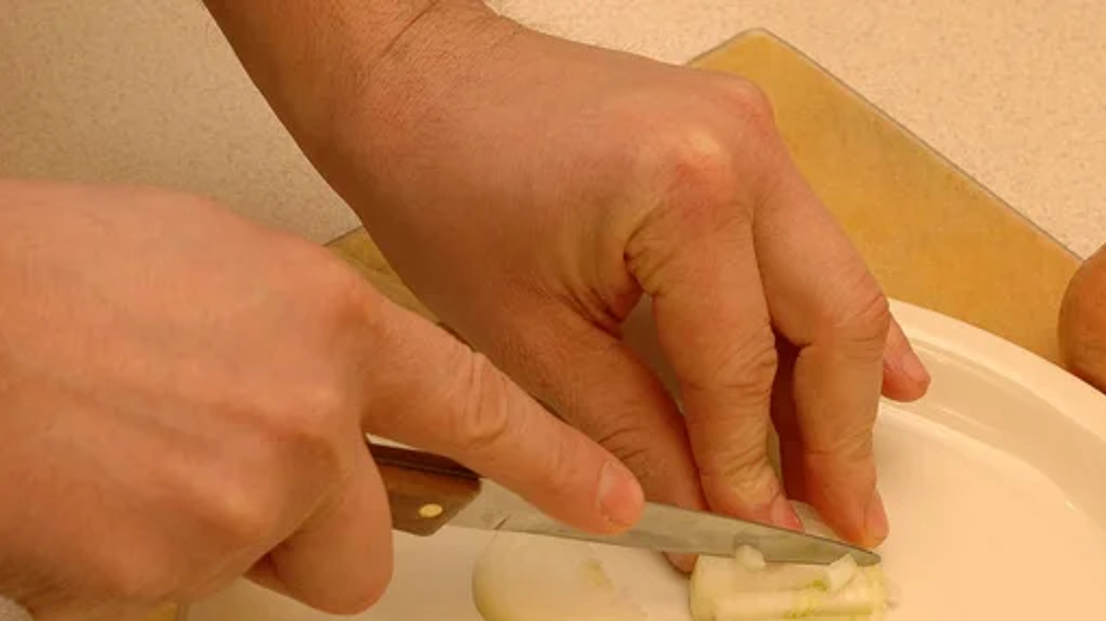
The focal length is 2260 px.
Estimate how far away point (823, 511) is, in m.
0.664
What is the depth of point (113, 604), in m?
0.501
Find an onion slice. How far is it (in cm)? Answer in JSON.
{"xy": [548, 593], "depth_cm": 64.1}
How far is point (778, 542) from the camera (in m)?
0.640
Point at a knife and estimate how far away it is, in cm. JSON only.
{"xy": [507, 511], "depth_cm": 59.2}
